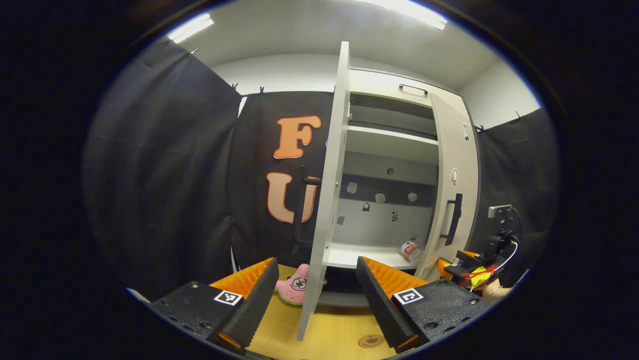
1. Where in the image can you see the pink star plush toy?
294,285
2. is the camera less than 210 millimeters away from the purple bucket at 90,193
not in the image
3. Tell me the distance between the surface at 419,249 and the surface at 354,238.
333 millimeters
